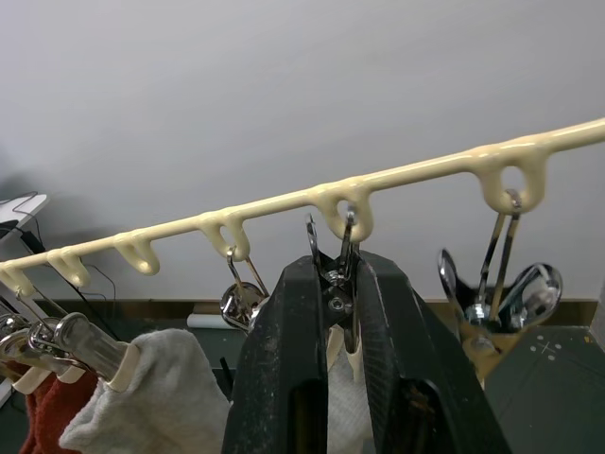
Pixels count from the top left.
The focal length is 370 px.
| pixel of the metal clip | (x=347, y=234) |
